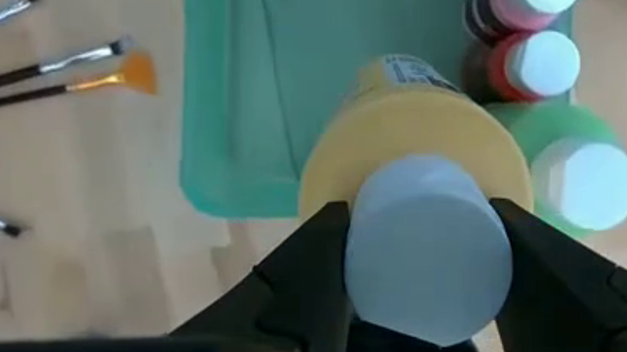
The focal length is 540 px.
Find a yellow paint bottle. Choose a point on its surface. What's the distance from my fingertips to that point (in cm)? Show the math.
Where the fingertips would meet: pixel (430, 226), depth ~ 10.9 cm
Yellow paint bottle: pixel (406, 140), depth ~ 10.5 cm
Ahead = object depth - fingertip depth = 10.5 - 10.9 = -0.4 cm
Right of the fingertips ~ -0.5 cm
Down from the fingertips ~ -1.7 cm
Total distance = sqrt(ahead**2 + right**2 + down**2) = sqrt((-0.4)**2 + (-0.5)**2 + (-1.7)**2) = 1.8 cm
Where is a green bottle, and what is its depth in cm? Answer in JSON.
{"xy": [579, 181], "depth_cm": 16.3}
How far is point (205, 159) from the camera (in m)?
0.315
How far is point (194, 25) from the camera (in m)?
0.312
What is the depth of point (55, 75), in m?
0.306
